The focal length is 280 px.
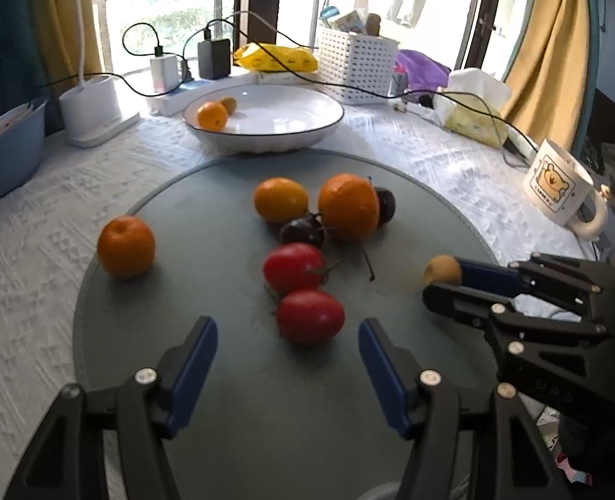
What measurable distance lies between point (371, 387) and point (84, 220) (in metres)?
0.24

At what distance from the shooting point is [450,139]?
0.34 meters

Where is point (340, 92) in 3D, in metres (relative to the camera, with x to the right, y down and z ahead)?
(0.053, -0.235, 0.365)

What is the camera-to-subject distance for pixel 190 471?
8.7 centimetres

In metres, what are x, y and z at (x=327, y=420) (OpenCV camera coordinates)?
(0.011, 0.081, 0.113)

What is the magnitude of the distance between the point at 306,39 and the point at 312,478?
2.41 meters

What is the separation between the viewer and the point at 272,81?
0.40 meters

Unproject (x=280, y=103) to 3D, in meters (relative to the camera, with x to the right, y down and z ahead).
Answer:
(-0.033, -0.191, 0.324)

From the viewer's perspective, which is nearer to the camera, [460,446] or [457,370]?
[460,446]

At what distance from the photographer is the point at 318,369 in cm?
13.0

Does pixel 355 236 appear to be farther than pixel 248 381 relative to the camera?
Yes

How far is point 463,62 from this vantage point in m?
0.72

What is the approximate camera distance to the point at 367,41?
0.974ft

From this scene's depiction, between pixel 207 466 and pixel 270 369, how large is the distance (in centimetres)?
5.9

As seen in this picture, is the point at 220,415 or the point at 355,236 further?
the point at 355,236

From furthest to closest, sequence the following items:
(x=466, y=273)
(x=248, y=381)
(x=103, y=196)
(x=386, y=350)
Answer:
(x=103, y=196) → (x=466, y=273) → (x=248, y=381) → (x=386, y=350)

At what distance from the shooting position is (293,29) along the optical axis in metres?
1.66

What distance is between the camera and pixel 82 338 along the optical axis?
115mm

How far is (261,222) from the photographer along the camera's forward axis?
0.19 m

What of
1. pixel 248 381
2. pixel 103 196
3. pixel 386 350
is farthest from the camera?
pixel 103 196

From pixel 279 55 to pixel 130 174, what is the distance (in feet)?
1.05

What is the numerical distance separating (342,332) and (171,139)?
270mm

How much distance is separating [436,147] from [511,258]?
0.592 ft
